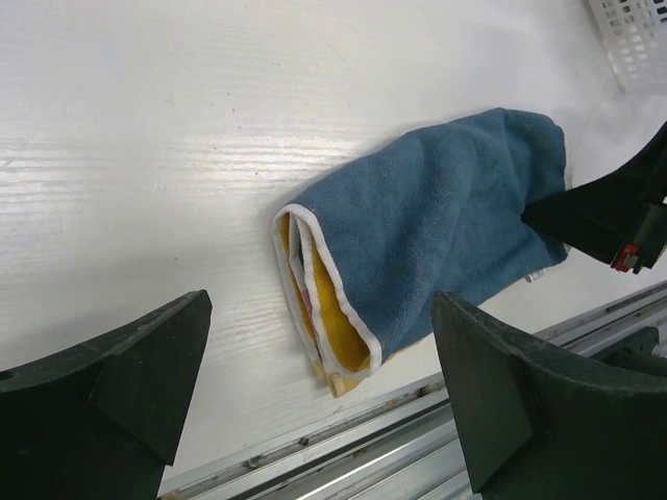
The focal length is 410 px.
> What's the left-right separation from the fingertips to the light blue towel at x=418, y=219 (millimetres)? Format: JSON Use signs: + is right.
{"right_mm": 57}
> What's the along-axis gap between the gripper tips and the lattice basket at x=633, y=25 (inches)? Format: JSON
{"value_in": 12.6}
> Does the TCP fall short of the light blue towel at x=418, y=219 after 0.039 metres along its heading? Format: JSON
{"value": true}
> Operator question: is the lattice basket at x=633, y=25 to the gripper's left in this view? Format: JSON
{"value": false}
